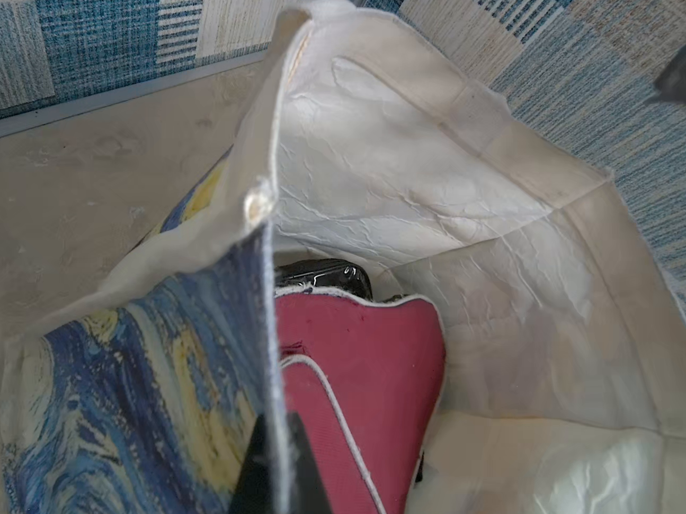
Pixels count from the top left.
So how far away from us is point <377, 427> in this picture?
10.5 in
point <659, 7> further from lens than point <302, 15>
Yes
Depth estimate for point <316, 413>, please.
9.0 in
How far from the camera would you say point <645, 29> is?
20.6 in
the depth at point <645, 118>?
22.4 in
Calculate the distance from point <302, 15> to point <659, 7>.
23.9 in
